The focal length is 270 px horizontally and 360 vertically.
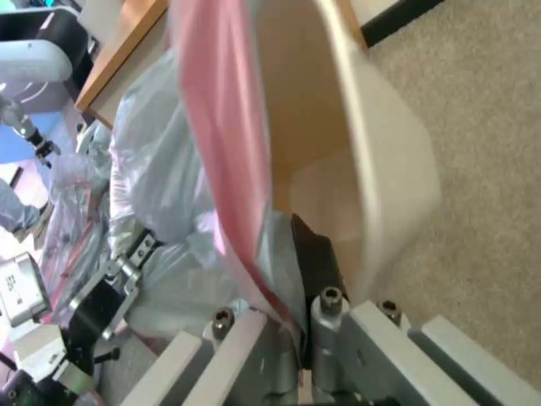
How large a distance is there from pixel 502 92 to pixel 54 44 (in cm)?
155.7

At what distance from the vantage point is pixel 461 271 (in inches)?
16.79

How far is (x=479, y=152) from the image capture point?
0.469 meters

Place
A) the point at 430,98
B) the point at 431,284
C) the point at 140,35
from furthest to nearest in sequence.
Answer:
the point at 430,98, the point at 431,284, the point at 140,35

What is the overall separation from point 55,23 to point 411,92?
4.781ft

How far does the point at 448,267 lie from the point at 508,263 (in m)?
0.076

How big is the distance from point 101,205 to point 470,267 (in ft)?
3.378

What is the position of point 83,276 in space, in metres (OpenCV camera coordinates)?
(-0.586, 0.168, 0.851)

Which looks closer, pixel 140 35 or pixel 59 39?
pixel 140 35

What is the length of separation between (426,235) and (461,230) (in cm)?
5.1

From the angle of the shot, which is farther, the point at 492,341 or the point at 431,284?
the point at 431,284

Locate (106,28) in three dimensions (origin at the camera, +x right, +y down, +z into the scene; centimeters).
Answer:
(-59.6, -47.8, 98.2)

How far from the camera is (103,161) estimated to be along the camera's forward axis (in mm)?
991

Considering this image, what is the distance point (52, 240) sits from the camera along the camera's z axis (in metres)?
0.900

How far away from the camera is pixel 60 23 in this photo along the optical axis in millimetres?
1209

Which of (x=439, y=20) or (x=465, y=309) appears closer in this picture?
(x=465, y=309)

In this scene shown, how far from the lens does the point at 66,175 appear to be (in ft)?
3.196

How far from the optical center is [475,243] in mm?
429

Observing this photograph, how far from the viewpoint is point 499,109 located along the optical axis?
0.473 metres

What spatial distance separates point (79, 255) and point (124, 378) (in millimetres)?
318

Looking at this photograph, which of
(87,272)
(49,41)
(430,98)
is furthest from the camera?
(49,41)

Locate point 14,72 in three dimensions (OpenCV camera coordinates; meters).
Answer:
(-1.094, -0.423, 1.159)

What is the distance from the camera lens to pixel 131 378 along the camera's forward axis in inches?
31.61
